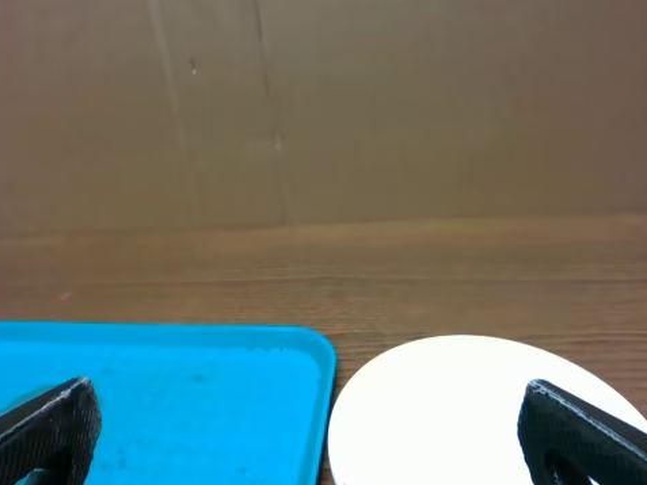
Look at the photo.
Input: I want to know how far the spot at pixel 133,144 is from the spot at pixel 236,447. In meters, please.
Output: About 0.49 meters apart.
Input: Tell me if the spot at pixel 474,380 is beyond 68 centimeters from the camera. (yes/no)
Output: no
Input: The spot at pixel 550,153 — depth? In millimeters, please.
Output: Its depth is about 548 millimeters.
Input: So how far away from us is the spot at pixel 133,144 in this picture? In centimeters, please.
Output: It's roughly 64 centimeters from the lens.
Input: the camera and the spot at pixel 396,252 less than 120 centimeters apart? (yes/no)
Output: yes
